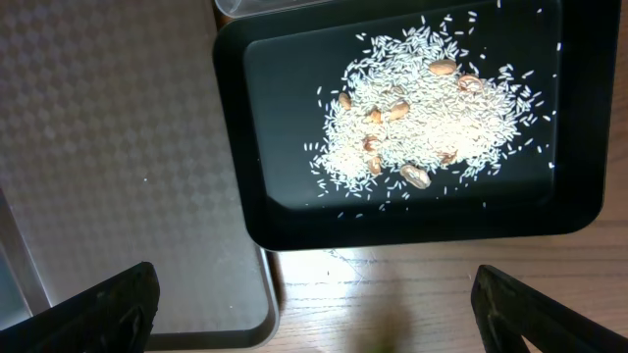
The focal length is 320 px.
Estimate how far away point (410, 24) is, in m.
0.25
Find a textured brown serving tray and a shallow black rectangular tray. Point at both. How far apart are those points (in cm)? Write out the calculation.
Textured brown serving tray: pixel (119, 127), depth ~ 30.6 cm
Shallow black rectangular tray: pixel (270, 200), depth ~ 30.5 cm
Offset in the image plane ~ 16.2 cm
Depth offset = 30.6 - 30.5 = 0.1 cm
Distance = sqrt(offset in the image plane**2 + depth offset**2) = sqrt(16.2**2 + 0.1**2) = 16.2 cm
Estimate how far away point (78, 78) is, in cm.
29.8
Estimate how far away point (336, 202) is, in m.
0.30
